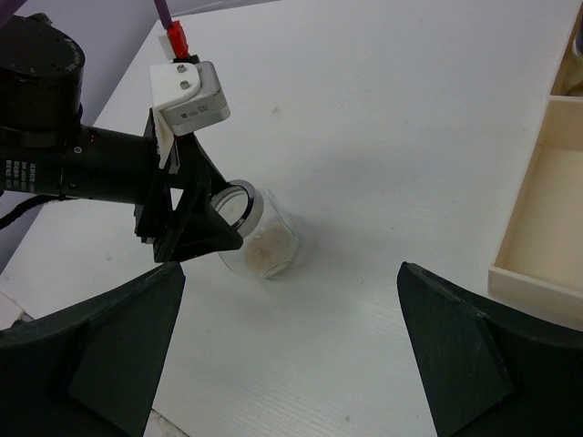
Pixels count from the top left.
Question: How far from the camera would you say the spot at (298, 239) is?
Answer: Close to 431 mm.

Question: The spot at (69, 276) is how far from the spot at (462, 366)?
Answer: Close to 658 mm.

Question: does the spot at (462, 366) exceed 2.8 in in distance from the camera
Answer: Yep

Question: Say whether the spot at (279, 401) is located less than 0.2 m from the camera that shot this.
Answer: Nope

